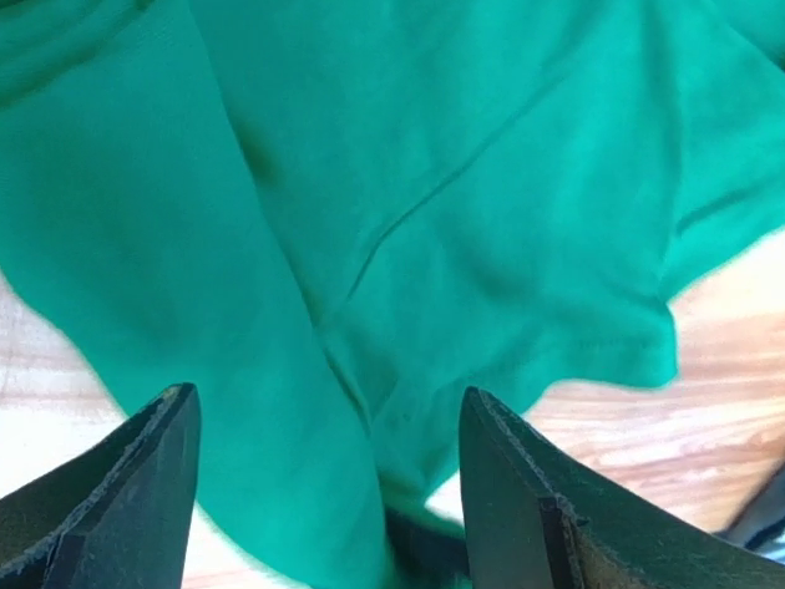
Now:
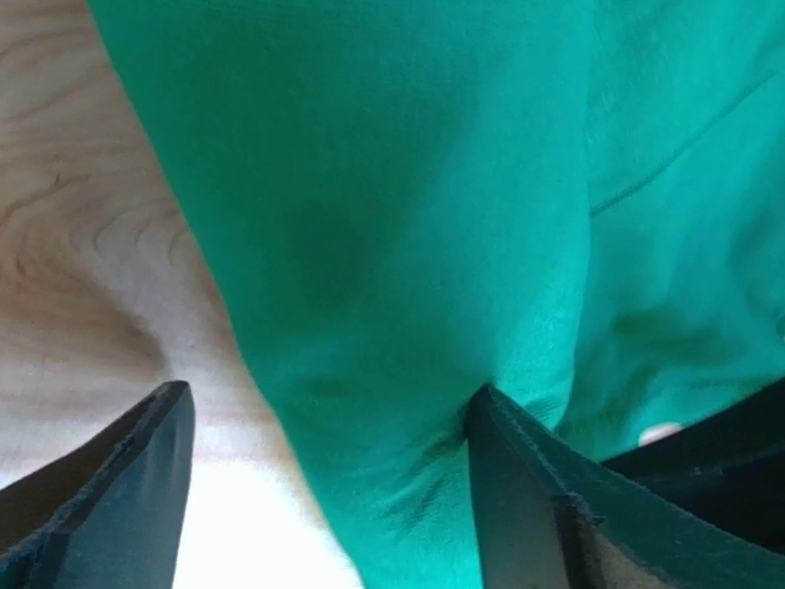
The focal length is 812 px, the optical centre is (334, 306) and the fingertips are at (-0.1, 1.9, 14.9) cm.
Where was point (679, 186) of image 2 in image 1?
[501, 171]
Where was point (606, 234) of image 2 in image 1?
[440, 217]
